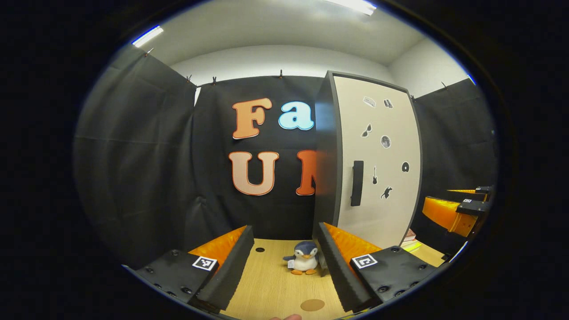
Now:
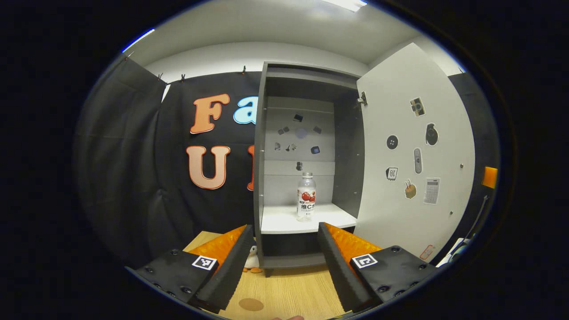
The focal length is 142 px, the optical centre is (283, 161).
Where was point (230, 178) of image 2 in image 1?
[278, 184]
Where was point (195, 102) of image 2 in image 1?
[235, 106]
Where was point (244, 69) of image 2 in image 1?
[281, 73]
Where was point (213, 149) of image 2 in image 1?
[260, 155]
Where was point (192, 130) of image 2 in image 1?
[234, 136]
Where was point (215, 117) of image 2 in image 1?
[259, 122]
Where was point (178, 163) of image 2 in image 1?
[219, 170]
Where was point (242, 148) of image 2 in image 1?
[291, 153]
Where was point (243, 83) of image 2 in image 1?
[283, 88]
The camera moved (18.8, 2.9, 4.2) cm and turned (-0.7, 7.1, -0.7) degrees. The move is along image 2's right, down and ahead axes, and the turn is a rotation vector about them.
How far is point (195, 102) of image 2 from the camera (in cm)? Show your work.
In image 1: (235, 106)
Lens distortion: too large to triangulate
Depth ~ 81.9 cm
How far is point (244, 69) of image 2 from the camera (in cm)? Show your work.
In image 1: (281, 73)
Lens distortion: too large to triangulate
Depth ~ 88.3 cm
